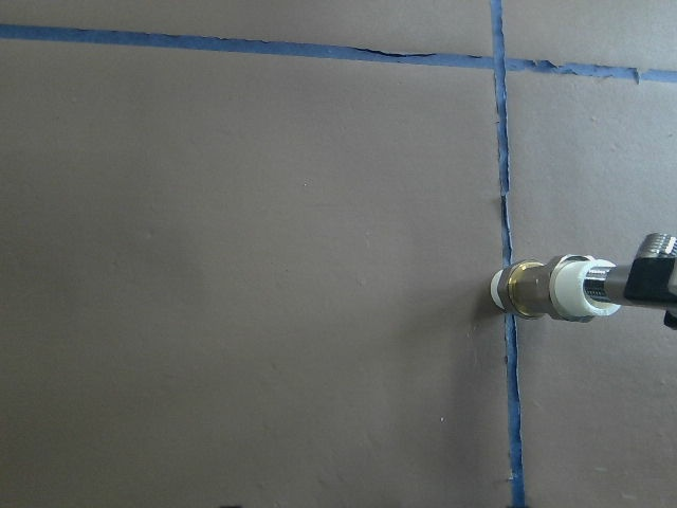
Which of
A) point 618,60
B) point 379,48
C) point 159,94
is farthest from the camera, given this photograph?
point 618,60

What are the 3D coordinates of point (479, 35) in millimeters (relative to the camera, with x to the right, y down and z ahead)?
(111, -174, 386)

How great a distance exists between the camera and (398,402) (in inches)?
13.83

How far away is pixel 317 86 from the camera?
0.359 meters

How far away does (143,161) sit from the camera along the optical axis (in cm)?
33.3

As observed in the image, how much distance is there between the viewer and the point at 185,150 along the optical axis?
1.110 feet

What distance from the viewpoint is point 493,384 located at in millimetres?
366

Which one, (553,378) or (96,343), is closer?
(96,343)

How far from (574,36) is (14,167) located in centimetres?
43.0

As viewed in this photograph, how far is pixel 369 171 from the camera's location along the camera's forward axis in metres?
0.361

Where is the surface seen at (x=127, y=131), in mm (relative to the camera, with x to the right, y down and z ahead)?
(-143, -84, 332)

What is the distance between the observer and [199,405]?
0.326 m

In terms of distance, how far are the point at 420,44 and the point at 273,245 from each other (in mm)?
191

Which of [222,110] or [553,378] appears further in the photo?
[553,378]

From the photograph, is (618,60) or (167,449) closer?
(167,449)

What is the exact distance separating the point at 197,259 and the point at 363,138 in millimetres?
148

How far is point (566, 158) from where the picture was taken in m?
0.392

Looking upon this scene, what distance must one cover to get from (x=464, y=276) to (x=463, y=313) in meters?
0.028

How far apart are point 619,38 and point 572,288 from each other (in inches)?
10.26

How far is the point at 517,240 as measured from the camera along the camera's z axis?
37.9 centimetres

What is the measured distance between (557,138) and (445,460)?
26.3 centimetres

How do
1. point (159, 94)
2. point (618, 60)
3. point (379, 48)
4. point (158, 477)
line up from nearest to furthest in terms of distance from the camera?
point (158, 477) → point (159, 94) → point (379, 48) → point (618, 60)

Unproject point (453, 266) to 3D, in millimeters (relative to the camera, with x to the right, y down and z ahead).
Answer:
(85, 7, 368)
